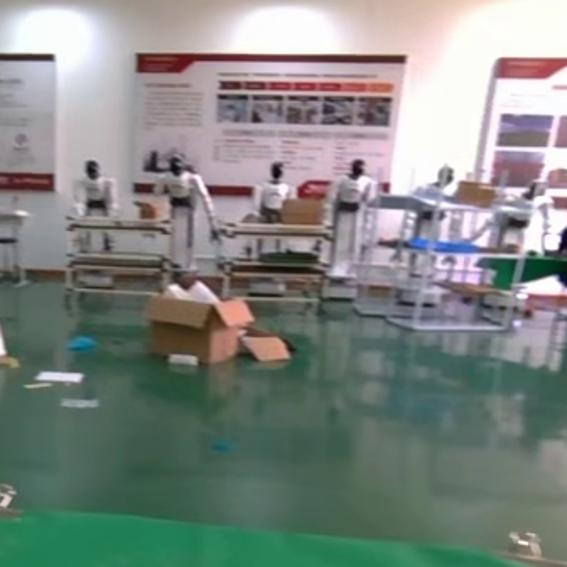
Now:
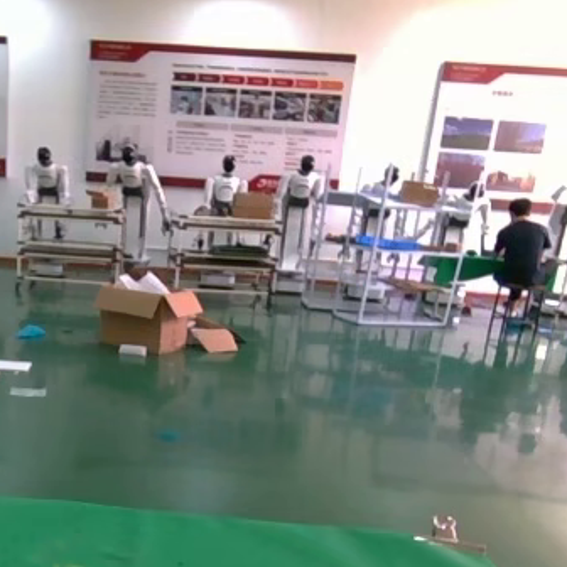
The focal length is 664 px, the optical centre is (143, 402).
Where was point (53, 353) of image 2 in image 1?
[103, 364]
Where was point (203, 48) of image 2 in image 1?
[249, 55]
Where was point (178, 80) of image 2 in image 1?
[224, 89]
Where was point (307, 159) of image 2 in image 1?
[358, 163]
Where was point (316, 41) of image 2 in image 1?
[365, 44]
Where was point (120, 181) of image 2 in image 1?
[168, 191]
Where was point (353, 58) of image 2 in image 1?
[403, 58]
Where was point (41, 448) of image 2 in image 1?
[93, 459]
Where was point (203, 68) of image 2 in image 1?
[249, 76]
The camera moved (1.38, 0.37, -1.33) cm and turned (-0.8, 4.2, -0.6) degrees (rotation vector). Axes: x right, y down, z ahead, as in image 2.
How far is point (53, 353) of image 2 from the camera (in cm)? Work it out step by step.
Match in image 1: (103, 364)
Lens distortion: small
Without the rotation = (103, 364) rotated by (0.8, -4.2, 0.6) degrees = (54, 354)
Parallax in x = 54 - 53 = 1 px, too small to triangulate
Estimated depth ~ 424.0 cm
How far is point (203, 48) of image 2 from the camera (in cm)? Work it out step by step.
Match in image 1: (249, 55)
Lens distortion: small
Without the rotation = (249, 55) rotated by (0.8, -4.2, 0.6) degrees = (204, 47)
Parallax in x = 204 - 203 = 1 px, too small to triangulate
Estimated depth ~ 641.9 cm
